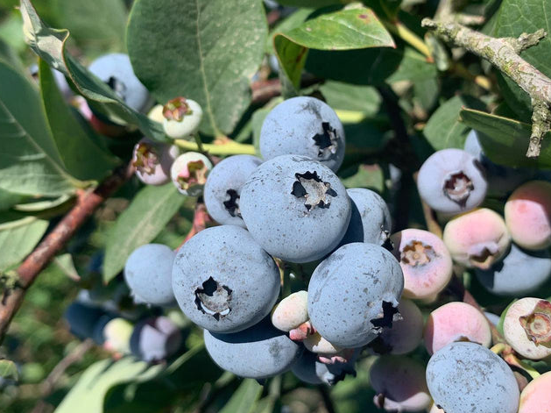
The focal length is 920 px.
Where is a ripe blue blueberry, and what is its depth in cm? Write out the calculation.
Location: (295, 208)
Edges: (250, 175), (340, 239)
Size in pixels = √((340 - 250)² + (239 - 175)²) = 110 px
Real size ≈ 1.6 cm
Distance = focal length × real size / size in pixels = 920 × 1.6 / 110 = 13.4 cm
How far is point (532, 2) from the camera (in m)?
0.151
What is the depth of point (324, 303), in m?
0.137
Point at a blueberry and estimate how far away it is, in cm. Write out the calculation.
Location: (224, 280)
Edges: (184, 245), (265, 315)
Size in pixels = √((265 - 184)² + (315 - 245)²) = 107 px
Real size ≈ 1.6 cm
Distance = focal length × real size / size in pixels = 920 × 1.6 / 107 = 13.8 cm
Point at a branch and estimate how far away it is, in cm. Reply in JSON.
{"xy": [524, 74], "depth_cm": 13.8}
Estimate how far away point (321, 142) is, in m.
0.153
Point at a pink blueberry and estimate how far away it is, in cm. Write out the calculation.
Location: (422, 263)
Edges: (411, 229), (434, 298)
Size in pixels = √((434 - 411)² + (298 - 229)²) = 73 px
Real size ≈ 1.2 cm
Distance = focal length × real size / size in pixels = 920 × 1.2 / 73 = 15.1 cm
